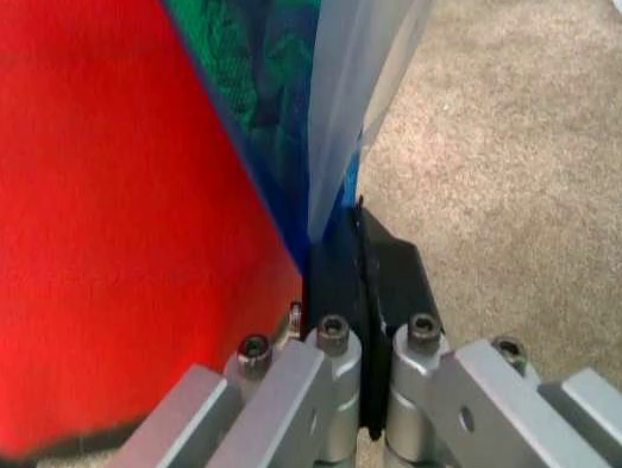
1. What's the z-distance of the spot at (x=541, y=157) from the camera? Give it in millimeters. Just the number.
404
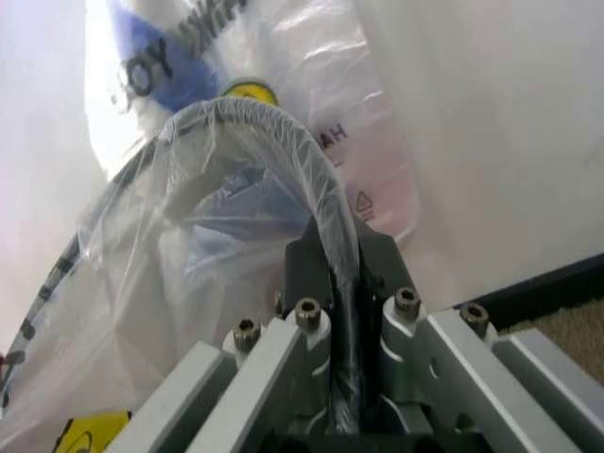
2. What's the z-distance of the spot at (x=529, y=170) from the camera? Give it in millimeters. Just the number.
336
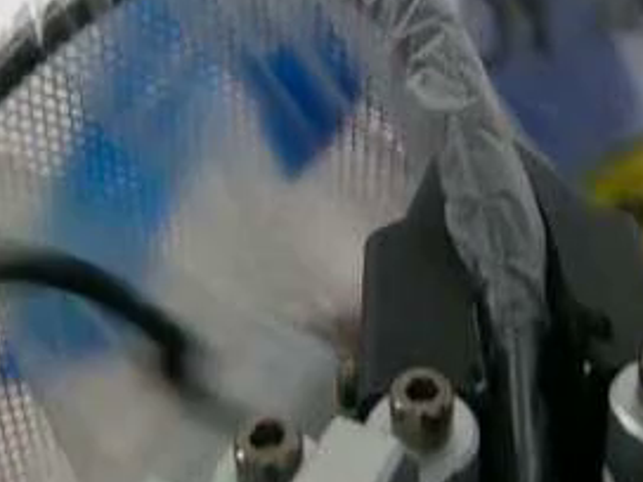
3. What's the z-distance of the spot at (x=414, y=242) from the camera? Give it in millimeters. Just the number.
114
